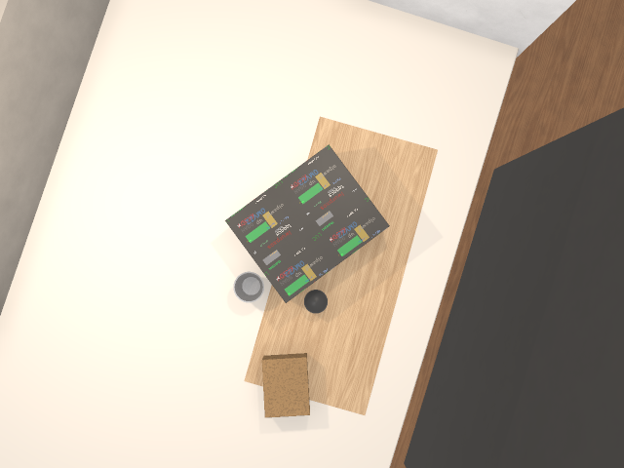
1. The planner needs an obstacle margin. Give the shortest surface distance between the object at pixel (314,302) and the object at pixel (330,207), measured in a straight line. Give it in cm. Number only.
1.1
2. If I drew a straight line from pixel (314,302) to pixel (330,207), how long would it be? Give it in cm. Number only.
17.2
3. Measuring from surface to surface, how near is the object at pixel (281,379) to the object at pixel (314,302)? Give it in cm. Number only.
7.5
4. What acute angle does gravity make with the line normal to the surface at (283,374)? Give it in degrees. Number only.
0
